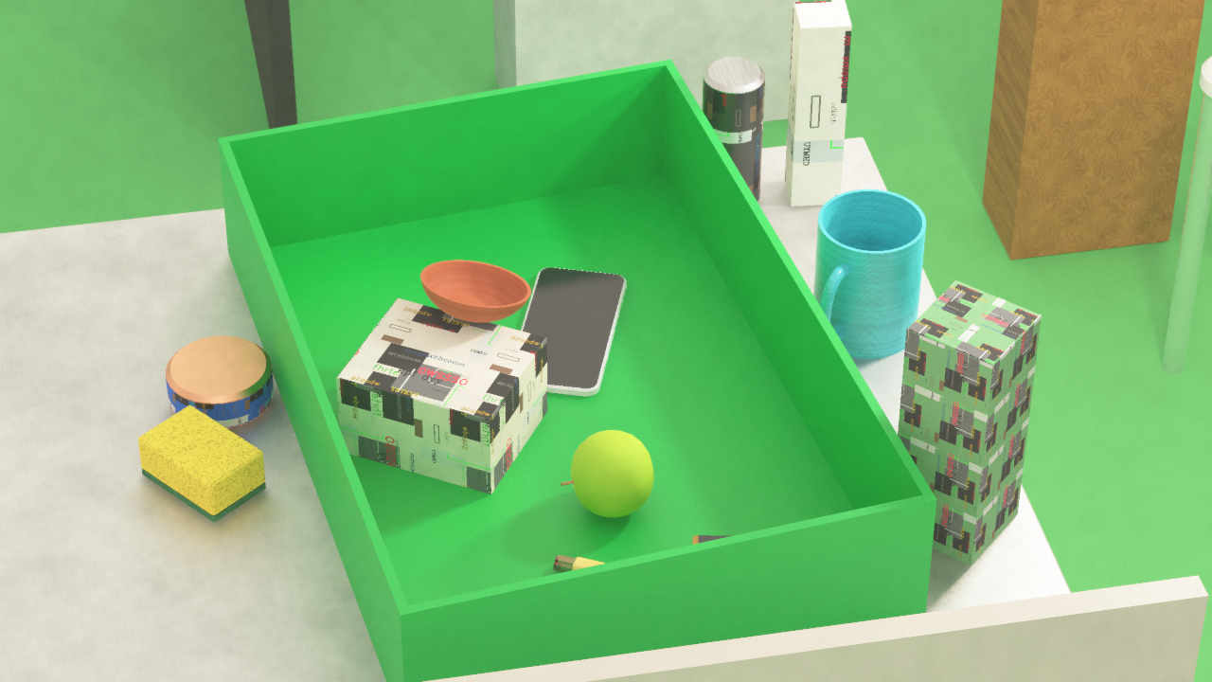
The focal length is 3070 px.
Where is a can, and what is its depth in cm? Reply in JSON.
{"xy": [738, 113], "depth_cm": 261.5}
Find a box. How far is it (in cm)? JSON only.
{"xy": [970, 412], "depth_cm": 225.0}
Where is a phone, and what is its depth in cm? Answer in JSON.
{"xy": [575, 325], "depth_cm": 254.6}
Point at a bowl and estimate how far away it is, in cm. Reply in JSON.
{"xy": [474, 290], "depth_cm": 247.5}
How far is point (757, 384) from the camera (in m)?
2.500
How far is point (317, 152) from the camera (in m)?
2.595
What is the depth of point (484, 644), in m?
2.162
